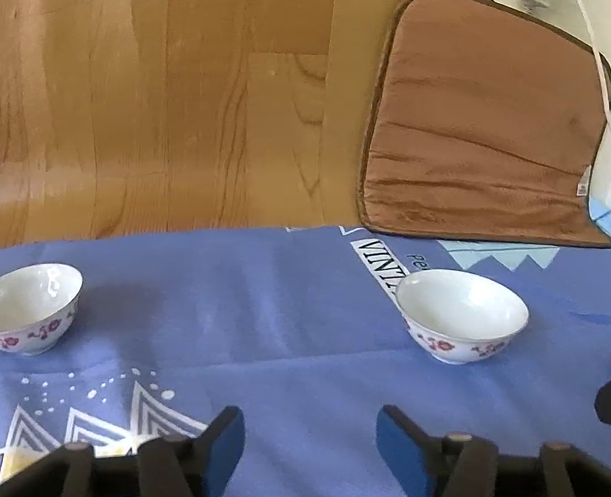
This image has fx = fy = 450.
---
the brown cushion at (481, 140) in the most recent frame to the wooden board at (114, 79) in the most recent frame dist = 44 cm
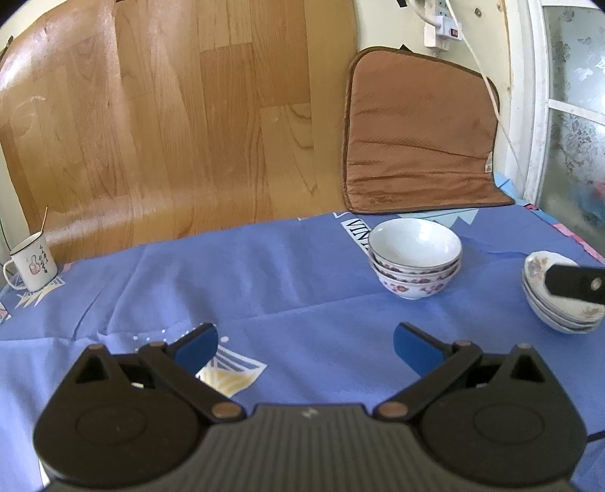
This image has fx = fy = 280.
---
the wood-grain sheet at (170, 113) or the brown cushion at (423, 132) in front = The wood-grain sheet
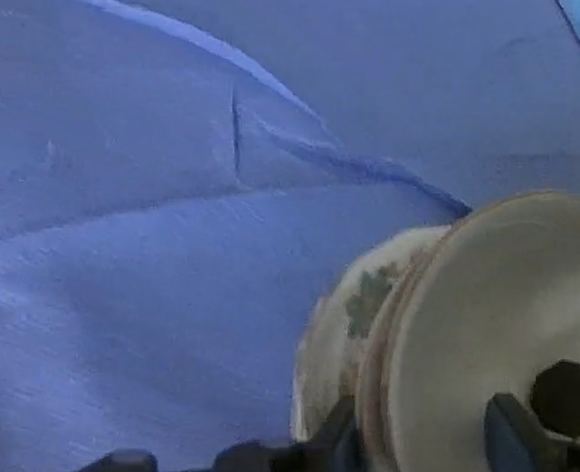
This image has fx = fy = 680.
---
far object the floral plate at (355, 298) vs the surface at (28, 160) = The surface at (28, 160)
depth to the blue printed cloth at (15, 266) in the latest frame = 18 cm
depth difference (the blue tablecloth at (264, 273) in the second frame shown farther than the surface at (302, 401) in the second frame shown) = 14 cm
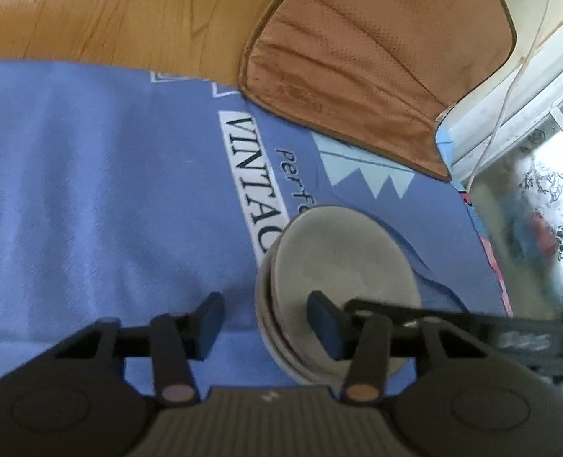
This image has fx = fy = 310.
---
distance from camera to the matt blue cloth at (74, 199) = 15 cm
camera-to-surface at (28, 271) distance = 11 cm
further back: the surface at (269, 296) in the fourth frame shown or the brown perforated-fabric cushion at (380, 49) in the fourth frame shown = The brown perforated-fabric cushion at (380, 49) in the fourth frame shown
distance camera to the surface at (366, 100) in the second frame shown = 43 cm
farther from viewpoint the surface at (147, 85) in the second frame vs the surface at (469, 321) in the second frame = The surface at (147, 85) in the second frame
